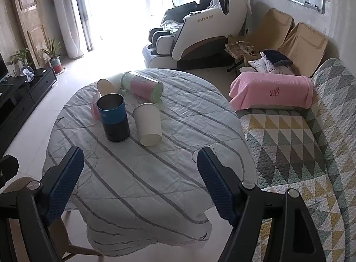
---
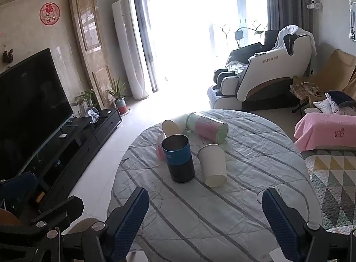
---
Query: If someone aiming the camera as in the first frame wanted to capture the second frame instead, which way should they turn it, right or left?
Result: Left.
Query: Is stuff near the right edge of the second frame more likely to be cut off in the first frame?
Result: No.
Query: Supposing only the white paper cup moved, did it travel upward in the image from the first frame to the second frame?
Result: No.
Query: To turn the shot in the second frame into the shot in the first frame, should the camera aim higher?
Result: No.
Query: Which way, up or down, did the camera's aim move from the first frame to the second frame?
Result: Up.
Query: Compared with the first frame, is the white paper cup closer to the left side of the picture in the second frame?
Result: No.
